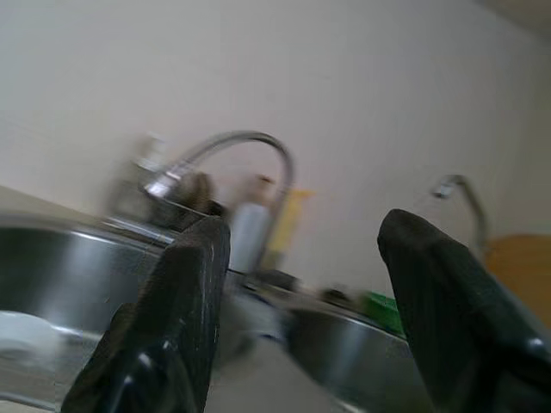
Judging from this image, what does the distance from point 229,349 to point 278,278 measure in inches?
10.44

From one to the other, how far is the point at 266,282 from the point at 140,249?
221 mm

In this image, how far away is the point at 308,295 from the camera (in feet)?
2.279

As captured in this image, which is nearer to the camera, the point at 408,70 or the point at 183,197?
the point at 183,197

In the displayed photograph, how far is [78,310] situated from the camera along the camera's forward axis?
526 mm

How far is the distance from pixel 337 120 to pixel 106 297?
572 millimetres

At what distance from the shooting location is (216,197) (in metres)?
0.684

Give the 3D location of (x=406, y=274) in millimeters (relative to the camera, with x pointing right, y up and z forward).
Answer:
(31, -17, 84)

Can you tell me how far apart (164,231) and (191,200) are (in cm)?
7.0

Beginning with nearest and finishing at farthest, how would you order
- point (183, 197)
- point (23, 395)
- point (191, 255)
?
point (191, 255) < point (23, 395) < point (183, 197)

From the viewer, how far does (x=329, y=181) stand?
2.481 ft

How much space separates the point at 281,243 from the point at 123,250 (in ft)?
0.923

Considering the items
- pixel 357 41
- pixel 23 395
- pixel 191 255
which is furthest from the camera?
pixel 357 41

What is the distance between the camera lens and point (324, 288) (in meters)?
0.760

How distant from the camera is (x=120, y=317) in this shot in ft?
0.199

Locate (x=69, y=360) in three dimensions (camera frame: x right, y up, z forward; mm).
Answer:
(-280, -215, 472)

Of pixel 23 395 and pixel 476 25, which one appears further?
pixel 476 25

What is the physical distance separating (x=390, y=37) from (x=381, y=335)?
65.4cm

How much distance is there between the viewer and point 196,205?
610 millimetres

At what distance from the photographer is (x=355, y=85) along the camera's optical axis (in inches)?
31.20

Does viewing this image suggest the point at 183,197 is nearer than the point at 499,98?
Yes

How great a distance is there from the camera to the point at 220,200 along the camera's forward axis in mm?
686

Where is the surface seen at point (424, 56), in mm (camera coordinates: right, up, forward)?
(348, 343, 817)
